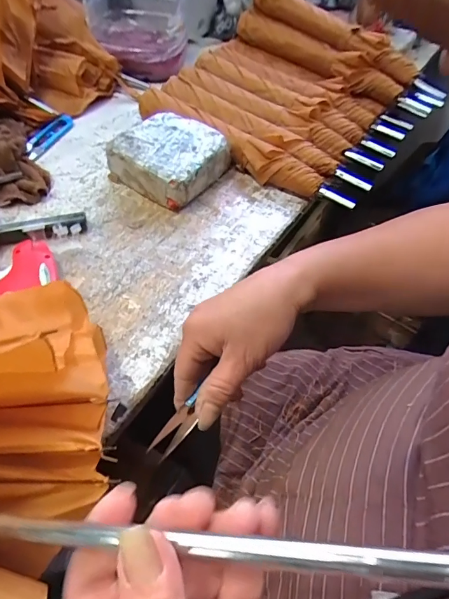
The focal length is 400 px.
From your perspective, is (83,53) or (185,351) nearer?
(185,351)

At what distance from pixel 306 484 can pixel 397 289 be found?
16.1 cm

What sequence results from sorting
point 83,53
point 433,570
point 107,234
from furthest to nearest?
point 83,53, point 107,234, point 433,570

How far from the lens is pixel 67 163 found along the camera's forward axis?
1.778ft

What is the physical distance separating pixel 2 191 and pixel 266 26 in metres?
0.487

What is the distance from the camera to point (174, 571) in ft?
0.453

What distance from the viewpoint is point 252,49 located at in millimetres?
674

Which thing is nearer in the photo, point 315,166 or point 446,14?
point 446,14

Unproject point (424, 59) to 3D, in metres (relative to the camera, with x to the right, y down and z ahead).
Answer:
(0.425, -0.510, 0.850)

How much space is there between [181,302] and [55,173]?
10.50 inches

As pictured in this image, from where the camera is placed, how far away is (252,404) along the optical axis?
40.8 centimetres

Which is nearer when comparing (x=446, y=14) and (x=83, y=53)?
(x=446, y=14)

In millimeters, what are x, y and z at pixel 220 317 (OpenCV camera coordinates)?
(-3, 13, 282)

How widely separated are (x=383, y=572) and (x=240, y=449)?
10.76 inches

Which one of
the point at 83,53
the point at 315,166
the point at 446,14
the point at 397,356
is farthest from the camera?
the point at 83,53

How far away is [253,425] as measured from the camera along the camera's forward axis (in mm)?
397

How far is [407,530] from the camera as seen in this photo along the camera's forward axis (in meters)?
0.180

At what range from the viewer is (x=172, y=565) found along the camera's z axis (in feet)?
0.455

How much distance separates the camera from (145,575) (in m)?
0.135

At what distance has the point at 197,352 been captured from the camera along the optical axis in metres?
0.293

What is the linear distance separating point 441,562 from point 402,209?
45.20 inches

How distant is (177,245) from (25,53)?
1.197 feet

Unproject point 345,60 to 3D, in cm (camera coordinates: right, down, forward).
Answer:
(18.7, -37.0, 62.1)
